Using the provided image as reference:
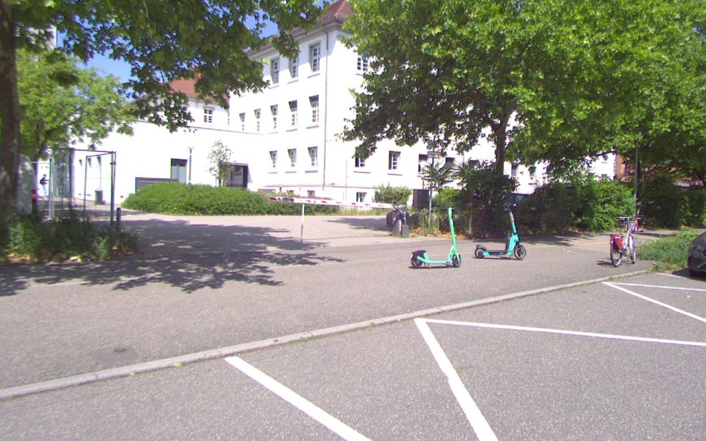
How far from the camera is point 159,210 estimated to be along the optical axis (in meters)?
23.6

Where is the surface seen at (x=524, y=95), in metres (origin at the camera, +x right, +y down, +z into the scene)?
(4.20, -2.96, 12.14)

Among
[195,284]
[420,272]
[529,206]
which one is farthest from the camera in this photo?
[529,206]

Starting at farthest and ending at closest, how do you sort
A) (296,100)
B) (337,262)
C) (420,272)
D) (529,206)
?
(296,100) → (529,206) → (337,262) → (420,272)

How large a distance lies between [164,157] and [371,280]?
93.0 feet

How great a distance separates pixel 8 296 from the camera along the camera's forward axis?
598 centimetres

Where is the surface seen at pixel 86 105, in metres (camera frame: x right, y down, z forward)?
(-9.86, -4.11, 18.63)

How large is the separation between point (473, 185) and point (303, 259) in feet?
24.1

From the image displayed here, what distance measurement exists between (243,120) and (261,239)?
1155 inches

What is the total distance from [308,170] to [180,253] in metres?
23.4

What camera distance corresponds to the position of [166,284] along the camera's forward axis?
6.99 meters

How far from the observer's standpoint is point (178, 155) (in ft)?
110

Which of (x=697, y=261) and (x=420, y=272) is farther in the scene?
(x=697, y=261)

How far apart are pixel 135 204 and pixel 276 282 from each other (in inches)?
828

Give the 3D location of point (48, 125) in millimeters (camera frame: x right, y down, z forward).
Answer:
(-10749, -3233, 17830)

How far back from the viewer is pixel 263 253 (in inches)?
409

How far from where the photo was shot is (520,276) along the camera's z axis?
8924 millimetres

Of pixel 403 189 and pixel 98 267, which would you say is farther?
pixel 403 189

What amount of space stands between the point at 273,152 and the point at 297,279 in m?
30.2

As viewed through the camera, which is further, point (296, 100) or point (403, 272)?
point (296, 100)

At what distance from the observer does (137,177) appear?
94.6ft

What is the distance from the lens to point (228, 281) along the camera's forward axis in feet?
24.2

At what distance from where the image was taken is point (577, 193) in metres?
19.7
